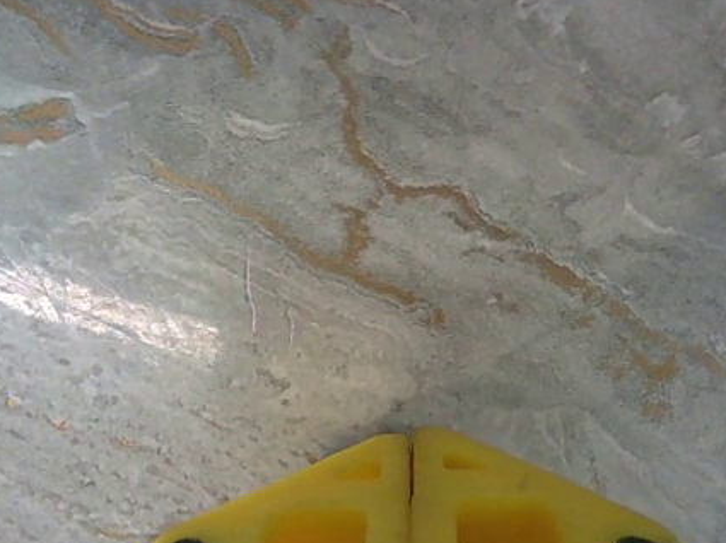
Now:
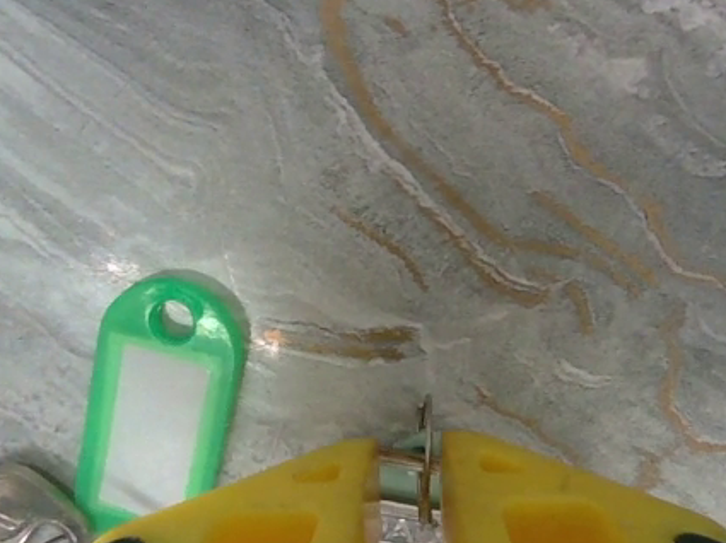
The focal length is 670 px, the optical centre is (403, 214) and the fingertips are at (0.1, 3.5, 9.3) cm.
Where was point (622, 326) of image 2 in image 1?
[286, 63]
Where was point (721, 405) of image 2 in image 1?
[415, 140]
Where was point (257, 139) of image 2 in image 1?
out of view
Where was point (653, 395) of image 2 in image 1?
[339, 139]
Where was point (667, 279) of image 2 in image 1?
[320, 1]
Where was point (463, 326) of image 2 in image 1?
[117, 89]
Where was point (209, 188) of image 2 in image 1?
out of view
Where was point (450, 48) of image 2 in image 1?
out of view
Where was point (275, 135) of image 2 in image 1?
out of view
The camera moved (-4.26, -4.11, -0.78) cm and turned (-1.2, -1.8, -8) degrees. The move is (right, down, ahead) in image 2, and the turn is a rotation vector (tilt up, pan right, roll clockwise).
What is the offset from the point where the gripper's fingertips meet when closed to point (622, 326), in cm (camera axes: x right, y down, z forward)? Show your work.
In image 1: (286, 63)
Lens distortion: small
Without the rotation = (286, 63) rotated by (1.2, 1.8, 8) degrees = (330, 36)
Shift in x = 330 - 622 = -292 px
Pixels from centre = 330 - 403 = -73 px
Depth = (focal length * move right - pixels from centre * move ahead) / shift = (670 * (-4.26) - (-73) * (-0.78)) / (-292) = (-2854.2 - 56.94) / (-292) = -2911.14 / (-292) = 10.0 cm
Right of the camera = (x - centre x) * depth / focal length = (622 - 403) * 10.0 / 670 = 3.3 cm
Down from the camera = (y - centre y) * depth / focal length = (326 - 214) * 10.0 / 670 = 1.7 cm
From the fingertips = (right, down, depth) - fingertips = (3.3, 1.7, 10.0) - (0.1, 3.5, 9.3) = (3.2, -1.8, 0.7) cm
Between the fingers? maybe
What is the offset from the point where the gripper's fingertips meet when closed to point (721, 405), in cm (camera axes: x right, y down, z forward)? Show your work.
In image 1: (415, 140)
Lens distortion: small
Without the rotation = (415, 140) rotated by (1.2, 1.8, 8) degrees = (447, 130)
Shift in y = 130 - 405 = -275 px
Pixels from centre = 130 - 214 = -84 px
Depth = (focal length * move down - pixels from centre * move ahead) / shift = (670 * (-4.11) - (-84) * (-0.78)) / (-275) = (-2753.7 - 65.52) / (-275) = -2819.22 / (-275) = 10.3 cm
Right of the camera = (x - centre x) * depth / focal length = (721 - 403) * 10.3 / 670 = 4.9 cm
Down from the camera = (y - centre y) * depth / focal length = (405 - 214) * 10.3 / 670 = 2.9 cm
From the fingertips = (right, down, depth) - fingertips = (4.9, 2.9, 10.3) - (0.1, 3.5, 9.3) = (4.8, -0.6, 1.0) cm
Between the fingers? maybe
